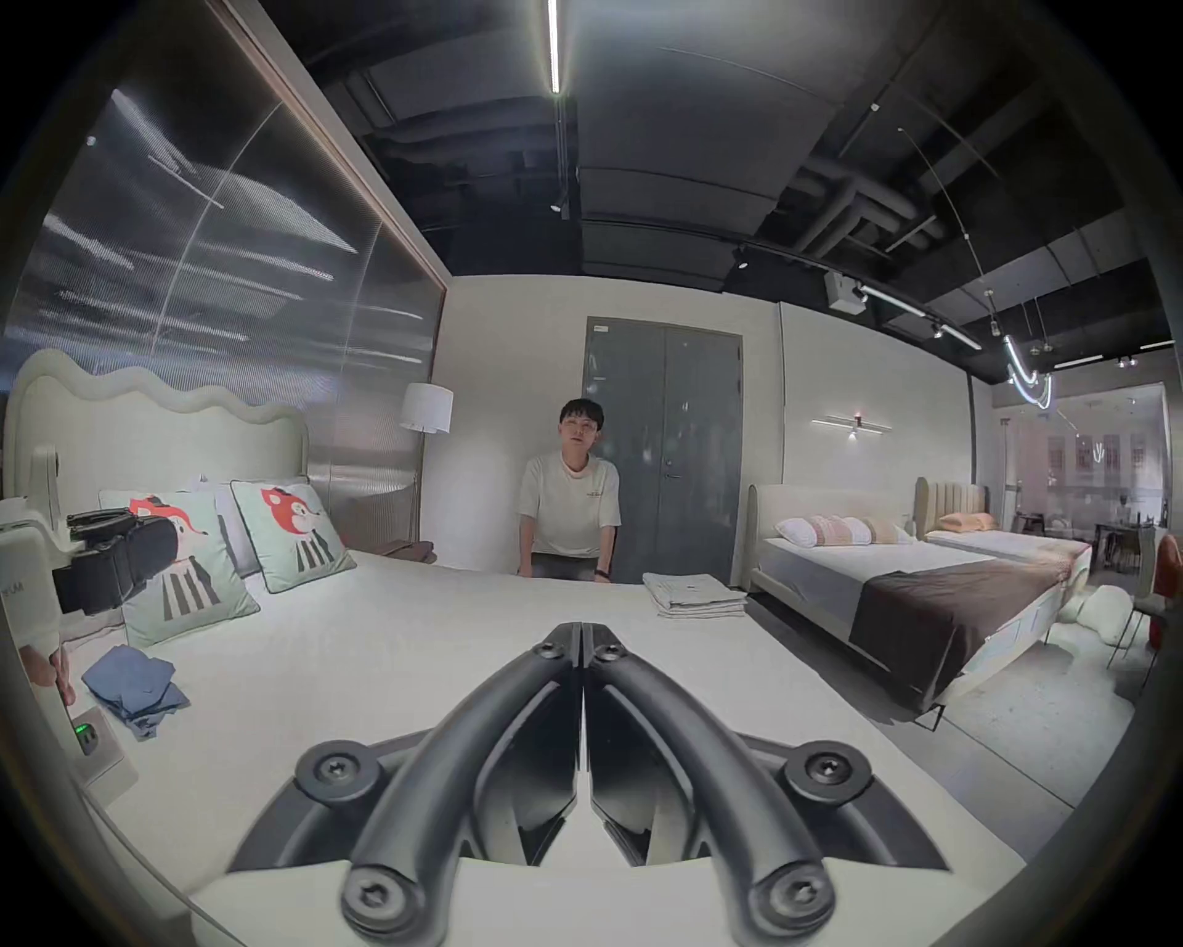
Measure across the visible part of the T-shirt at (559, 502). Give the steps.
Physical size: about 43.6 cm
Endpoints: (519, 498), (618, 510)
Size in the image = sqrt((618 - 519)^2 + (510 - 498)^2) = 100 px
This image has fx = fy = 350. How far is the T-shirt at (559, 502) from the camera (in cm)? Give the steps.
Depth = focal length * physical size / size in the image = 350 * 43.6 / 100 = 152.6 cm
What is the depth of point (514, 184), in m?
2.570
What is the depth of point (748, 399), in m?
2.917
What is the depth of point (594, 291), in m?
2.884
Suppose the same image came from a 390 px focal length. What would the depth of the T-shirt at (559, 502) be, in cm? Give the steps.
Depth = focal length * physical size / size in the image = 390 * 43.6 / 100 = 170.0 cm
